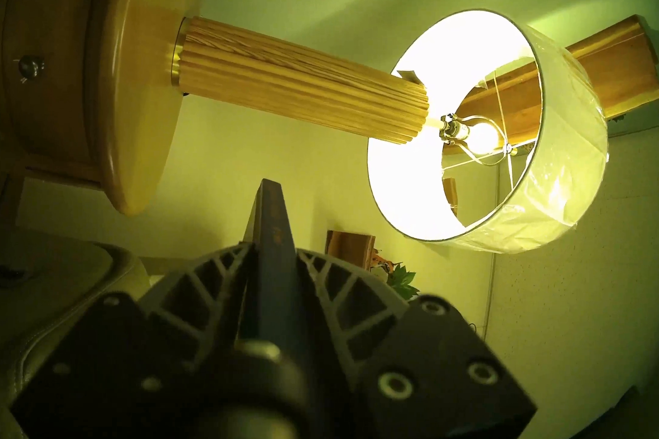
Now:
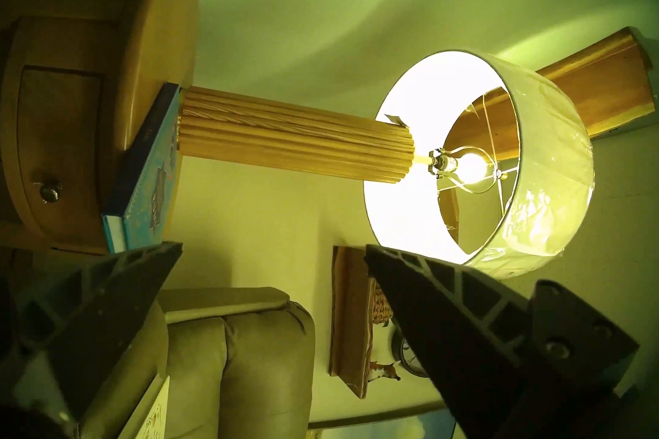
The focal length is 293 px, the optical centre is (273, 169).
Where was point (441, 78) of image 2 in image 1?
[455, 46]
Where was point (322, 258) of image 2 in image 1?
[316, 241]
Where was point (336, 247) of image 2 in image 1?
[330, 232]
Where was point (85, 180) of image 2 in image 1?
[72, 57]
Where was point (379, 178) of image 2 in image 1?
[388, 134]
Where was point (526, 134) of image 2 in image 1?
[549, 86]
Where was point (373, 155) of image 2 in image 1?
[387, 107]
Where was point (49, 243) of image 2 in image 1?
[24, 157]
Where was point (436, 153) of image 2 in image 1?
[448, 118]
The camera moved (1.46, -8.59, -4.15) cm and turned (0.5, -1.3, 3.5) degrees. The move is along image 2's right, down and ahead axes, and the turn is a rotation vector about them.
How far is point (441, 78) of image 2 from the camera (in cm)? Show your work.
In image 1: (455, 46)
Lens distortion: too large to triangulate
Estimated depth ≈ 64.7 cm
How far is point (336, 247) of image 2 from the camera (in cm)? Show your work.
In image 1: (330, 232)
Lens distortion: small
Without the rotation = (330, 232) rotated by (-0.5, 1.3, -3.5) degrees = (341, 231)
Parallax in y = 231 - 247 = -16 px
Pixels from centre = 231 - 169 = 62 px
Depth = (focal length * move down - pixels from centre * move ahead) / parallax = (293 * (-8.59) - 62 * (-4.15)) / (-16) = (-2516.87 - (-257.3)) / (-16) = -2259.57 / (-16) = 141.2 cm
